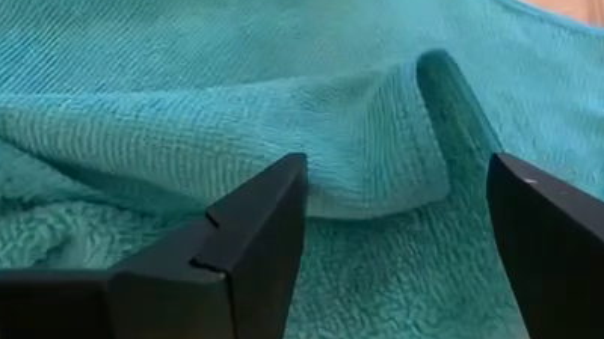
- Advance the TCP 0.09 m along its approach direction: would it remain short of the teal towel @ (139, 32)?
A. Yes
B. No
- B
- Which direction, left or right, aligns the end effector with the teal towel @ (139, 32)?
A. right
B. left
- B
